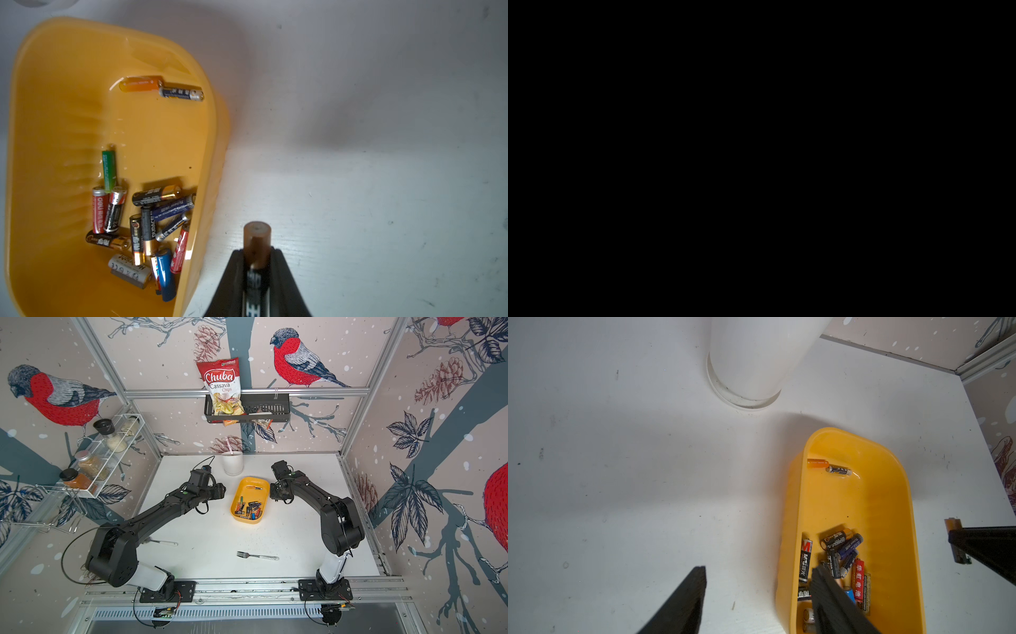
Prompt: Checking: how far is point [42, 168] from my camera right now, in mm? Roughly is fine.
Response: 157 mm

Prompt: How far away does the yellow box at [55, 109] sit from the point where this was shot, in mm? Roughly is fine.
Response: 155 mm

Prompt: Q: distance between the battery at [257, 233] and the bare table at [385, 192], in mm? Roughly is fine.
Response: 132 mm

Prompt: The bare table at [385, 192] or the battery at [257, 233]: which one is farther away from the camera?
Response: the bare table

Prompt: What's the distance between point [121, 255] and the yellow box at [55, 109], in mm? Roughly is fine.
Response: 149 mm

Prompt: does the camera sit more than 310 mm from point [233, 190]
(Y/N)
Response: N

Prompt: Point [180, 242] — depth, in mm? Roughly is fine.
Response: 175 mm

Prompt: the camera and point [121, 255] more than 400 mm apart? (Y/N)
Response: N

